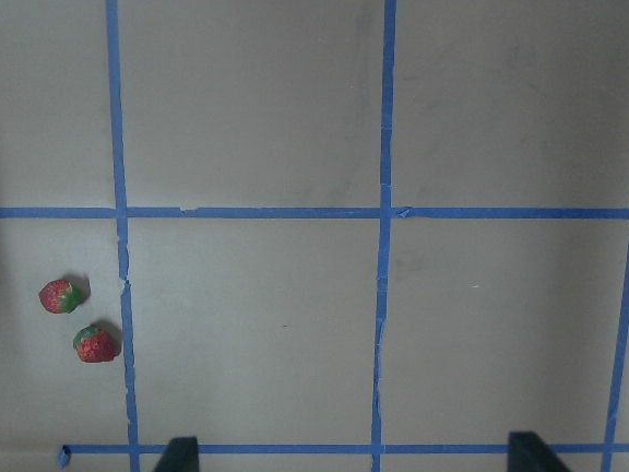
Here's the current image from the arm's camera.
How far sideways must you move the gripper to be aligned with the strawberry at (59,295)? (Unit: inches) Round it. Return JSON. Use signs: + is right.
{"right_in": -9}
